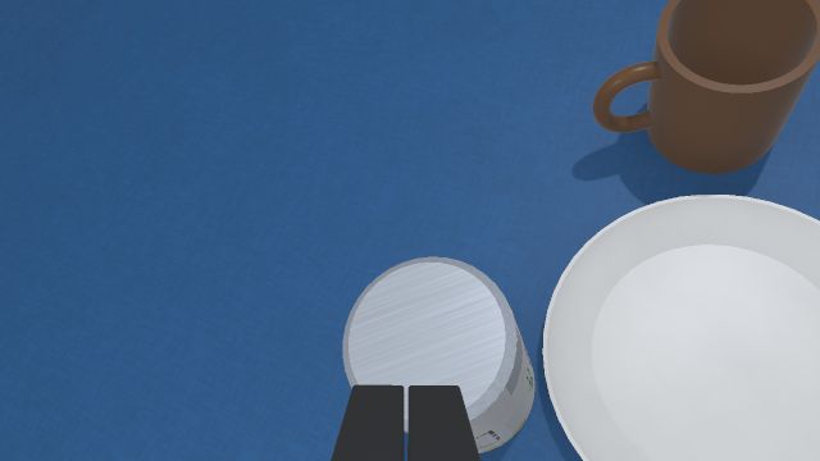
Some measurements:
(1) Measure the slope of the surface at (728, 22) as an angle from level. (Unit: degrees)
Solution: 89
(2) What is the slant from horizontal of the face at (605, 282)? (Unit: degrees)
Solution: 22
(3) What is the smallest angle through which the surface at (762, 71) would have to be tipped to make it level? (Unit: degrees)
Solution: 89
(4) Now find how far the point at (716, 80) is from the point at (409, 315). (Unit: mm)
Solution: 261
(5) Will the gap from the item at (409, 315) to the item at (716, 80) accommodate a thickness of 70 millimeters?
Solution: yes
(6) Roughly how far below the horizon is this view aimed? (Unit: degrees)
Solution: 62
